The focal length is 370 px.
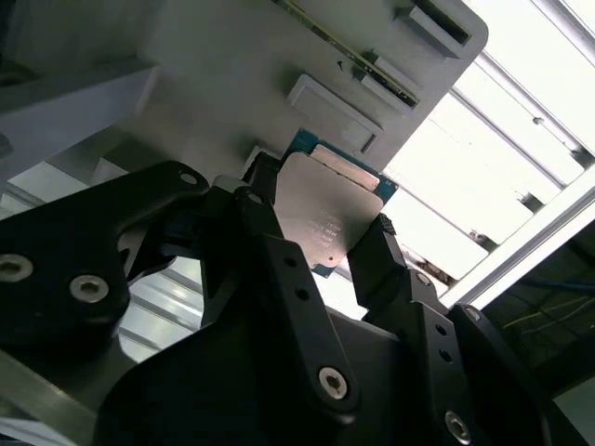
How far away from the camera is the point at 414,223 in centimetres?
25.6

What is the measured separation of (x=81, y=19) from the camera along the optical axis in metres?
0.193

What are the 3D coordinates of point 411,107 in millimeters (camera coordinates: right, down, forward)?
(59, -58, 190)

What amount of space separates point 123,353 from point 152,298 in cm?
24.6

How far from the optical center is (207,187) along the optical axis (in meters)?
0.112

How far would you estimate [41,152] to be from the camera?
130 millimetres

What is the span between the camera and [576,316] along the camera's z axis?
1.308 meters

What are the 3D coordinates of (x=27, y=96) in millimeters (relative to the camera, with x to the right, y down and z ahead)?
(-85, -39, 114)

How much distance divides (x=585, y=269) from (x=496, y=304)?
0.295 meters

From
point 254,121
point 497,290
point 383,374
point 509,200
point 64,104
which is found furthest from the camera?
point 497,290

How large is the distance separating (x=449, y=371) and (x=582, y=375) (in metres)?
1.320

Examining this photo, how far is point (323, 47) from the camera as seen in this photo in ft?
0.650

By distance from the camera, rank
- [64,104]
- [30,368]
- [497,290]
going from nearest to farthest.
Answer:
[30,368] → [64,104] → [497,290]

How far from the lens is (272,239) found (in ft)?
0.305

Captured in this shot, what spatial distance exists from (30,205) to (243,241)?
234 mm

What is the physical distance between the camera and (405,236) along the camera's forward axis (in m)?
0.262

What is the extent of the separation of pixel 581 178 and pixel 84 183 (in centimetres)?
32.8

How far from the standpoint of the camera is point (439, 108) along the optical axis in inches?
8.61

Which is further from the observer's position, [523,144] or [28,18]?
[523,144]

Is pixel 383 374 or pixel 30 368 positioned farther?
pixel 383 374

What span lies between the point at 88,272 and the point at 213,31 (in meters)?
0.170

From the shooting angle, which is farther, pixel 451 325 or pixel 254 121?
pixel 254 121

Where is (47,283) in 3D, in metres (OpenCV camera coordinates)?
(-0.041, 0.011, 0.061)
